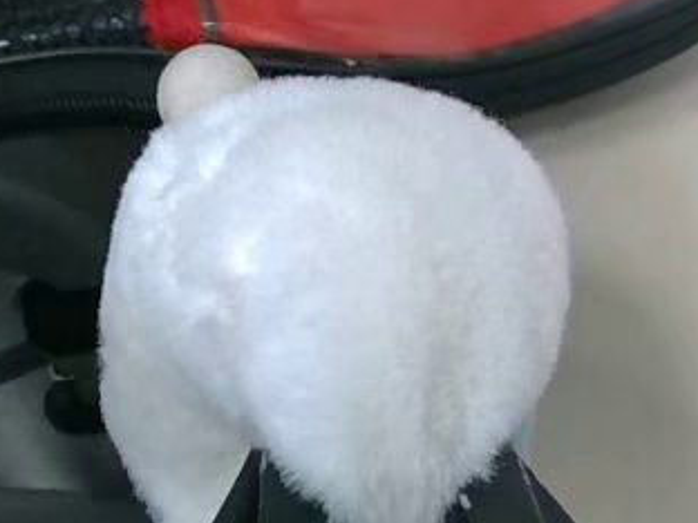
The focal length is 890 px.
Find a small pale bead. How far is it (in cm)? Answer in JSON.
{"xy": [206, 79], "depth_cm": 10.4}
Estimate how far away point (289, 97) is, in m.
0.090
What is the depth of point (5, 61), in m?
0.187
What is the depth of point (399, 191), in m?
0.077
